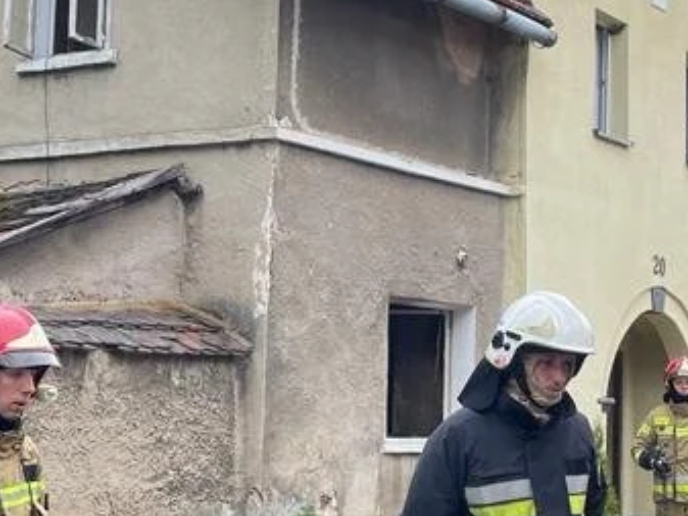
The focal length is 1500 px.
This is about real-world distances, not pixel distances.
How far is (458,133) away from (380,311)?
6.81 feet

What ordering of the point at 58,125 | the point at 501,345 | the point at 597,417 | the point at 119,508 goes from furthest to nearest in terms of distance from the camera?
the point at 597,417 → the point at 58,125 → the point at 119,508 → the point at 501,345

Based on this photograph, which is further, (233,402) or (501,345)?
(233,402)

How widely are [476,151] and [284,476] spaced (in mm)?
4002

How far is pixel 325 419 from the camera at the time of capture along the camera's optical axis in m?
12.4

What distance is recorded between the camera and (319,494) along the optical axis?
12.3 meters

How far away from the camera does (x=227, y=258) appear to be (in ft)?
39.3

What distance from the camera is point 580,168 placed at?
50.4 ft

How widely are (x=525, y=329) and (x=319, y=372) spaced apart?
25.4 feet

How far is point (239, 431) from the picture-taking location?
11735 millimetres

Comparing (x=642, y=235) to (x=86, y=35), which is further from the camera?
(x=642, y=235)

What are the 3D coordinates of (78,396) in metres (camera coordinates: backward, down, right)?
(-10.18, 0.95, -1.82)

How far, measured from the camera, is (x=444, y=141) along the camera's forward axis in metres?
13.8

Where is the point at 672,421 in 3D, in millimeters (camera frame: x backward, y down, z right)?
(-11604, 1246, 2497)

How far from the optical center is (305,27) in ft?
40.4

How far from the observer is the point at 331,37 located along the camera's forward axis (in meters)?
12.6

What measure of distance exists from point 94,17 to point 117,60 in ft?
2.74

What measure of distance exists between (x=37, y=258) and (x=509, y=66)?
18.4 feet

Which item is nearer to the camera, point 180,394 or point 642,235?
point 180,394

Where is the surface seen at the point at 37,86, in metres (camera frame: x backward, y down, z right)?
(-13.08, -1.51, -2.70)

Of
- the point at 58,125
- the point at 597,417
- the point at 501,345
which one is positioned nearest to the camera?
the point at 501,345

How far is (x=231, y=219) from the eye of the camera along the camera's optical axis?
472 inches

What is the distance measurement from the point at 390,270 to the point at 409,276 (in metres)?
0.24
